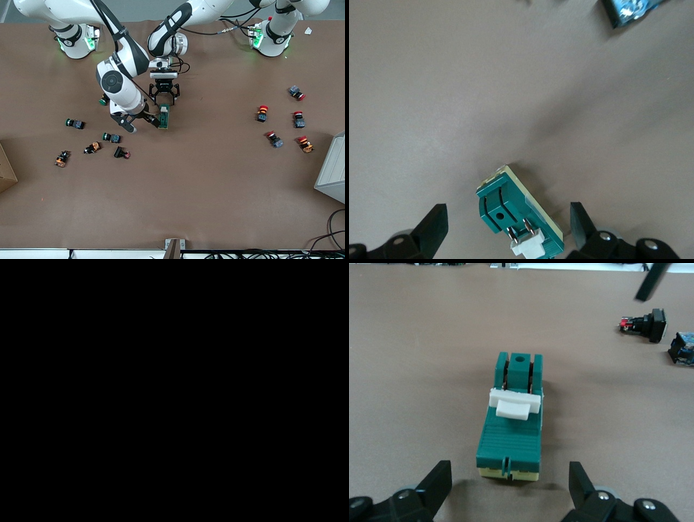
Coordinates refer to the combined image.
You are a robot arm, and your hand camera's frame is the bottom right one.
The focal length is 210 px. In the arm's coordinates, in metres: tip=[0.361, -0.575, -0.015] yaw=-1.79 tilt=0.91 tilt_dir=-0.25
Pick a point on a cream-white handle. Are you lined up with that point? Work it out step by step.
Cream-white handle: pixel (513, 404)
Spot straight below the gripper: (510, 473)
Gap right in the picture ≈ 0.003 m
Gap up in the picture ≈ 0.028 m
Picture right, in the arm's axes = (cos(yaw), sin(yaw)) = (cos(-1.79), sin(-1.79)) = (-0.217, -0.976)
Picture up, in the arm's axes = (-sin(yaw), cos(yaw)) = (0.976, -0.217)
Move = gap right × picture right + gap up × picture up = 0.003 × (-0.217, -0.976) + 0.028 × (0.976, -0.217) = (0.027, -0.009) m
Target = tip + move = (0.361, -0.575) + (0.027, -0.009) = (0.388, -0.584) m
Length of the move = √(0.027² + (-0.009)²) = 0.028 m
Lined up (within 0.02 m)? 0.028 ≥ 0.02, so no
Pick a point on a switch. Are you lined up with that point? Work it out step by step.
Switch: pixel (511, 430)
Spot straight below the gripper: (510, 473)
Gap right in the picture ≈ 0.002 m
Gap up in the picture ≈ 0.016 m
Picture right, in the arm's axes = (cos(yaw), sin(yaw)) = (cos(-1.79), sin(-1.79)) = (-0.217, -0.976)
Picture up, in the arm's axes = (-sin(yaw), cos(yaw)) = (0.976, -0.217)
Move = gap right × picture right + gap up × picture up = 0.002 × (-0.217, -0.976) + 0.016 × (0.976, -0.217) = (0.015, -0.005) m
Target = tip + move = (0.361, -0.575) + (0.015, -0.005) = (0.376, -0.580) m
Length of the move = √(0.015² + (-0.005)²) = 0.016 m
Lined up (within 0.02 m)? 0.016 < 0.02, so yes
